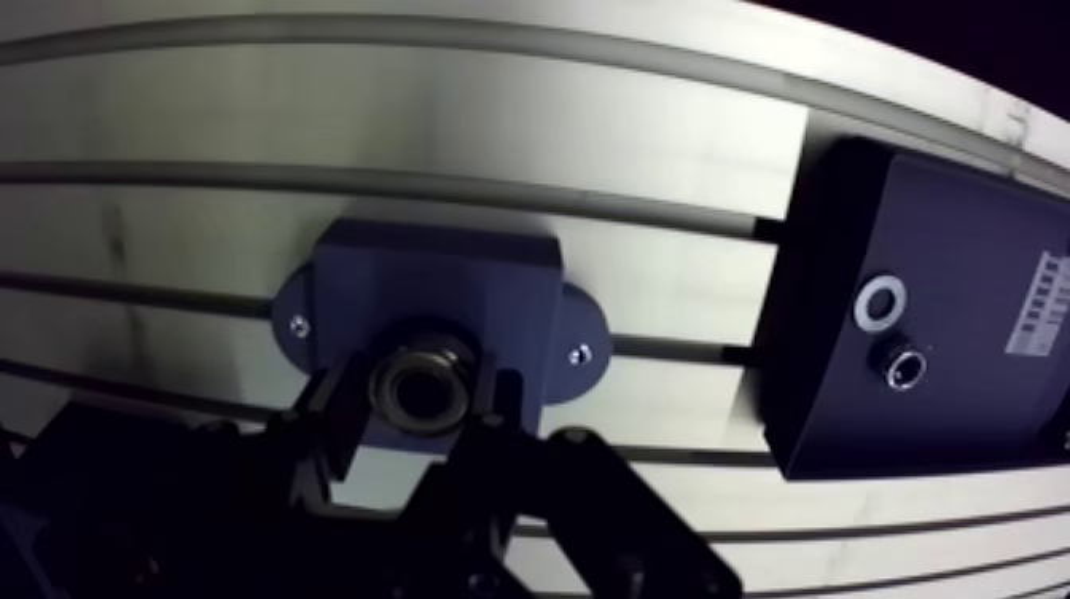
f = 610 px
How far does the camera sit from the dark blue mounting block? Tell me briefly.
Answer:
Depth: 181 mm.
